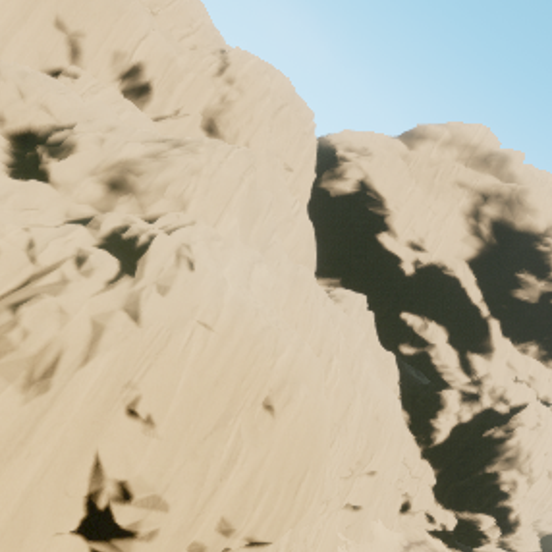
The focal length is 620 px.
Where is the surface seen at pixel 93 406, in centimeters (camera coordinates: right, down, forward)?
(-415, 303, 1409)

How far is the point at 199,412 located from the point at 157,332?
7.54ft

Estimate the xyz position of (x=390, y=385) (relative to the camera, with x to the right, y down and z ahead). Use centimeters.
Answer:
(1086, 1035, 5658)

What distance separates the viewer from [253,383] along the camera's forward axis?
17.0 m

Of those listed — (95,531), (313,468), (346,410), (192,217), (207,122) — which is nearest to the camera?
(95,531)

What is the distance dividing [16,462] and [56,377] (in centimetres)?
192

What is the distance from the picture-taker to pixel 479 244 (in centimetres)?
6803

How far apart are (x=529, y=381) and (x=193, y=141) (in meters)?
47.3

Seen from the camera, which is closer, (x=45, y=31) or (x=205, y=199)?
(x=205, y=199)

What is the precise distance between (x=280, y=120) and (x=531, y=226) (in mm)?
31810

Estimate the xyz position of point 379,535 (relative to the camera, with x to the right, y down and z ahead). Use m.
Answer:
(8.08, 20.21, 45.60)

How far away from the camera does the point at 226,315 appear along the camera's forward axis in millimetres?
17391

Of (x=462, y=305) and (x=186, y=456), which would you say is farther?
(x=462, y=305)

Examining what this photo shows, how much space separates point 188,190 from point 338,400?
15743 mm

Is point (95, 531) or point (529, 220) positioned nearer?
point (95, 531)

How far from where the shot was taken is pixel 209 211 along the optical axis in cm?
2313

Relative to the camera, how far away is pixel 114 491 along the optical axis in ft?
46.0

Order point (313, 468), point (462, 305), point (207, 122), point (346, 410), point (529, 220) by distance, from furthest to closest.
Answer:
point (529, 220) → point (462, 305) → point (207, 122) → point (346, 410) → point (313, 468)

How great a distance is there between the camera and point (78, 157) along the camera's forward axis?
24332 millimetres

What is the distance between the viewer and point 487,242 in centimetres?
6827

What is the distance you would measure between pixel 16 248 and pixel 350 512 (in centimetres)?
3108

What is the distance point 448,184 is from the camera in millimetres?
70552

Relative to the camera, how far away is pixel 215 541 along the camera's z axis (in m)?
14.8
